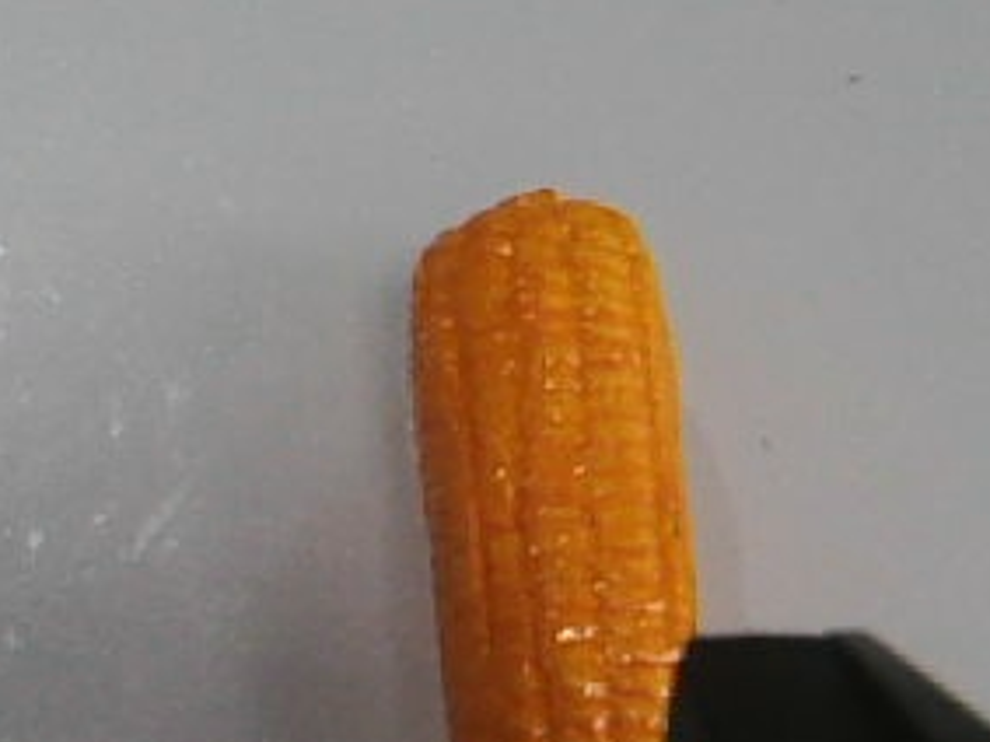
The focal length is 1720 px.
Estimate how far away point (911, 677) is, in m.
0.103
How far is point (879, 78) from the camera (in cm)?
35.3
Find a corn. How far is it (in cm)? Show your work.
Location: (557, 554)
Edge pixels: (443, 640), (697, 614)
Span in pixels = √((697 - 443)² + (640 - 614)²) = 255 px
Real span ≈ 3.9 cm
Distance from the camera = focal length × real span / span in pixels = 1720 × 3.9 / 255 = 26.3 cm
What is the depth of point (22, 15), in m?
0.372
